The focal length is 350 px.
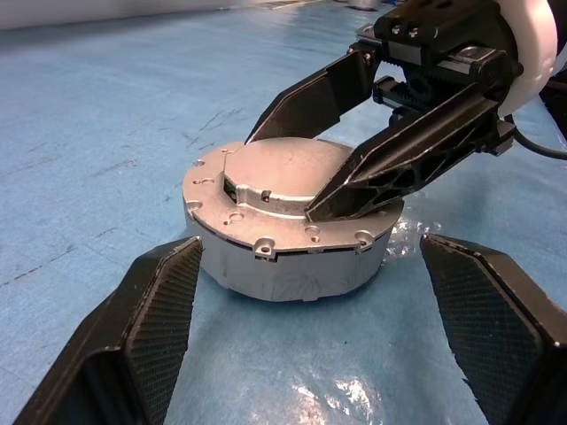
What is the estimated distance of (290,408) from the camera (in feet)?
0.36

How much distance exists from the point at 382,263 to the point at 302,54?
41.9cm

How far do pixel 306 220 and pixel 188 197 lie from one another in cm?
4.7

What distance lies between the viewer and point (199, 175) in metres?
0.15

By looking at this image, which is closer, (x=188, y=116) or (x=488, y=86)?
(x=488, y=86)

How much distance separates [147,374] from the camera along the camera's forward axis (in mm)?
66

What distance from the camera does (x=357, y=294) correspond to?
0.482ft

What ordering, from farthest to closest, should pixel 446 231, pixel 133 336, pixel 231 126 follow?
pixel 231 126 → pixel 446 231 → pixel 133 336

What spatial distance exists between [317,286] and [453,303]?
5.0cm

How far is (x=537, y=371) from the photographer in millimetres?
60

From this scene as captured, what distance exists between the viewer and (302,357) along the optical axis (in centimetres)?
12.3

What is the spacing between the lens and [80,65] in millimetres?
371

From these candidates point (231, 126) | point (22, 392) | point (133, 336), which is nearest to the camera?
point (133, 336)

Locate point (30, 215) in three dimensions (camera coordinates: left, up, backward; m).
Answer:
(0.126, -0.001, -0.171)

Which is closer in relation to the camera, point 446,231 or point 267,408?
point 267,408

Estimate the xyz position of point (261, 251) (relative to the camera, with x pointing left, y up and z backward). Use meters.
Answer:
(0.007, -0.012, -0.116)

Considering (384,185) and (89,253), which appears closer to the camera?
(384,185)

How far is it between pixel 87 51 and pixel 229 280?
416mm

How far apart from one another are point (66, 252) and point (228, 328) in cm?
8.3

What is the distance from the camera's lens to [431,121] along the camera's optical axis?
11.8 cm

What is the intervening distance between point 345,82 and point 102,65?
0.32m

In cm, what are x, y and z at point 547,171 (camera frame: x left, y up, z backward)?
(-19.7, 3.2, -25.9)

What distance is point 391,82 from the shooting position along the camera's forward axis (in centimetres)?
17.2
